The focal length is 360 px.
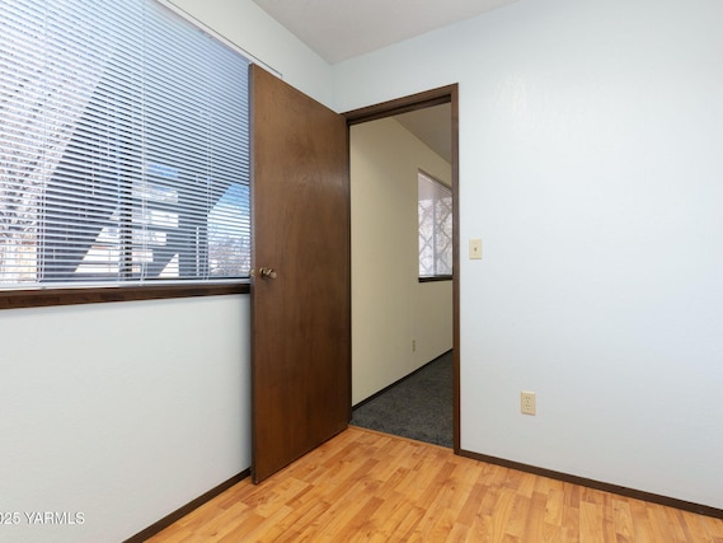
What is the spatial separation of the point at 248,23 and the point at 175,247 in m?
1.22

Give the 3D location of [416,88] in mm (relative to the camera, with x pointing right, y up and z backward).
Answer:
(332, 1095, -2114)

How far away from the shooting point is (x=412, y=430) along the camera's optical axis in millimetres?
2319

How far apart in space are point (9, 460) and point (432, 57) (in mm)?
2502

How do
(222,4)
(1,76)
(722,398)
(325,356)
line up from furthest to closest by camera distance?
(325,356) → (222,4) → (722,398) → (1,76)

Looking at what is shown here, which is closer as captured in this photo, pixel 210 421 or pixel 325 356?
pixel 210 421

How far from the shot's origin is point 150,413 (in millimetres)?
1437

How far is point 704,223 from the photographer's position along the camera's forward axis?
4.67 ft

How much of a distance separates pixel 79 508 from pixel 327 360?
1.24 metres

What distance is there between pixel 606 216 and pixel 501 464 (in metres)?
1.37

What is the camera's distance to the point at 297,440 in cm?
198

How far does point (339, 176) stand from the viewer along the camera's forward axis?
232cm

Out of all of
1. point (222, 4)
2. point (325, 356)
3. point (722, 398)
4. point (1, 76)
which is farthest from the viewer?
point (325, 356)

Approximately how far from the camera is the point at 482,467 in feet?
6.10

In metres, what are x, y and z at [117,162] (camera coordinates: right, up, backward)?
(-0.91, 0.41, -1.38)

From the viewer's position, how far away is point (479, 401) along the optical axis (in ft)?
6.33

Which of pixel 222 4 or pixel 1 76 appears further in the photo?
pixel 222 4

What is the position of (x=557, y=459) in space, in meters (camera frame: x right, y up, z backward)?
(0.98, -0.94, -1.73)

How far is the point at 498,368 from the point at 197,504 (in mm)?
1563

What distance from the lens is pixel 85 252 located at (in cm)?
130

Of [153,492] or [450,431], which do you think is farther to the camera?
[450,431]

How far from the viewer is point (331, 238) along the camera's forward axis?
2218mm

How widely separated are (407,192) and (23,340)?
2925 mm
